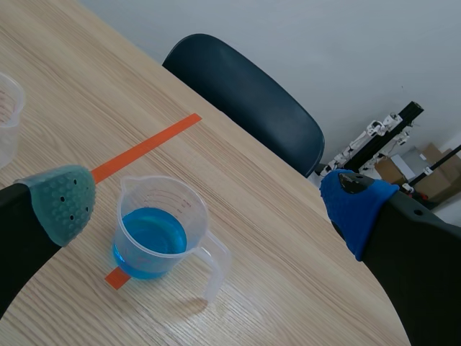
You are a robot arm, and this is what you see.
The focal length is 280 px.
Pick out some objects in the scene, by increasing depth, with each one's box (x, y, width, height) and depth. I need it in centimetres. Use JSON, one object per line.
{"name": "clear plastic measuring cup", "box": [0, 73, 24, 96], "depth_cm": 29.9}
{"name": "orange tape strip", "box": [105, 267, 25, 23], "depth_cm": 30.0}
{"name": "clear plastic measuring cup", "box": [113, 176, 118, 125], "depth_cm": 32.0}
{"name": "orange tape strip", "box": [91, 113, 111, 71], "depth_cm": 37.8}
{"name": "dark blue chair", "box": [163, 34, 161, 143], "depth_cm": 65.8}
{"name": "cardboard box", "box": [415, 144, 46, 59], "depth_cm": 197.2}
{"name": "cardboard box", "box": [375, 159, 31, 26], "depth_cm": 199.3}

